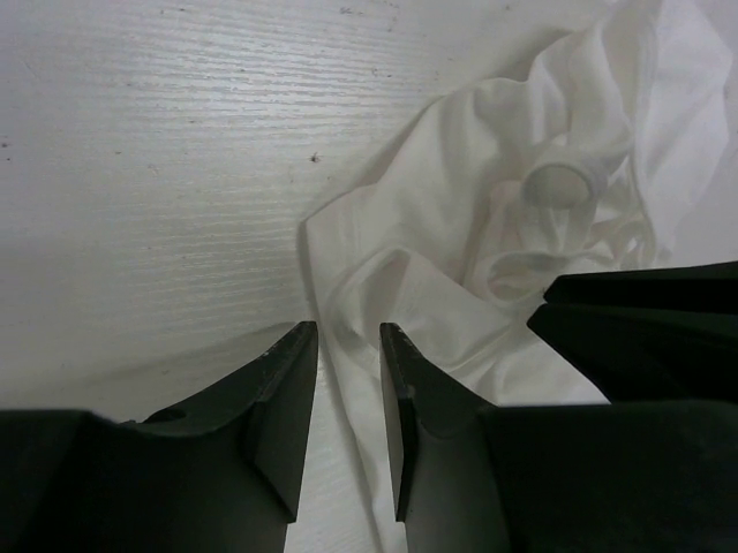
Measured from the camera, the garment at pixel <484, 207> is 17.0 cm away.
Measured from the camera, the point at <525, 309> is 16.9 cm away.
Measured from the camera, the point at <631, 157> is 17.2 cm away.
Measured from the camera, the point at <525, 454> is 3.1 cm away.
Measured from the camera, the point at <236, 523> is 6.7 cm away.
